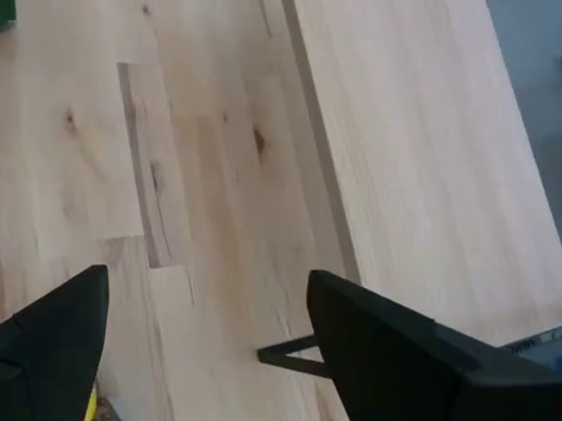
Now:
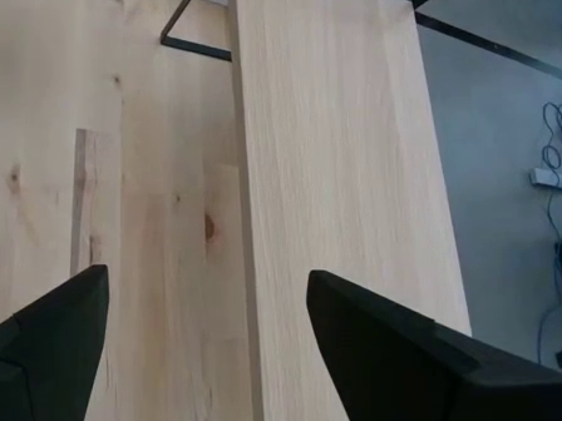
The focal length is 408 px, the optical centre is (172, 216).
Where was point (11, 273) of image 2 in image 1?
[86, 208]
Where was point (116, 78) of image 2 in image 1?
[144, 8]
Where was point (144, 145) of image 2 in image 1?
[184, 70]
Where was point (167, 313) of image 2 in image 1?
[234, 227]
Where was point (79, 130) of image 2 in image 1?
[120, 65]
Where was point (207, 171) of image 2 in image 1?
[248, 86]
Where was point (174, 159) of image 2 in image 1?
[215, 80]
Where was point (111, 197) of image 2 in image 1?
[162, 125]
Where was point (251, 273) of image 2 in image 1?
[326, 156]
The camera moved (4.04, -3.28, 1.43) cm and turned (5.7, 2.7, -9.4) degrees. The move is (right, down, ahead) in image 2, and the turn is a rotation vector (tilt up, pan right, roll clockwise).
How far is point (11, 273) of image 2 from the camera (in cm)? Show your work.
In image 1: (86, 208)
Lens distortion: small
Corrected for the turn = (86, 208) rotated by (-5.7, -2.7, 9.4) degrees = (65, 233)
Disparity in x = 65 − 11 = 54 px
Pixels from centre = 65 − 172 = -107 px
Depth = (focal length × move right − pixels from centre × move ahead) / disparity = (408 × 4.04 − (-107) × 1.43) / 54 = (1648.32 − (-153.01)) / 54 = 1801.33 / 54 = 33.4 cm
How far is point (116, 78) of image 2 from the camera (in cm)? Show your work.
In image 1: (144, 8)
Lens distortion: small
Corrected for the turn = (144, 8) rotated by (-5.7, -2.7, 9.4) degrees = (156, 53)
Disparity in x = 156 − 116 = 40 px
Pixels from centre = 156 − 172 = -16 px
Depth = (focal length × move right − pixels from centre × move ahead) / disparity = (408 × 4.04 − (-16) × 1.43) / 40 = (1648.32 − (-22.88)) / 40 = 1671.2 / 40 = 41.8 cm
